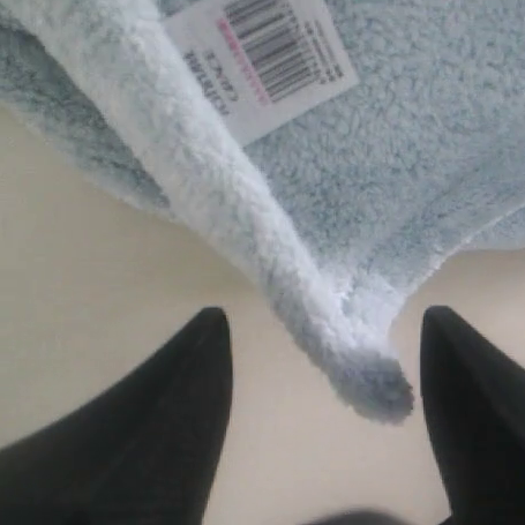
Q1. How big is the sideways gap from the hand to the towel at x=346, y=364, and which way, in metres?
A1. 0.002 metres right.

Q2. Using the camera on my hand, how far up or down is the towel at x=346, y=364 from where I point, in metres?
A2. Roughly 0.008 metres up.

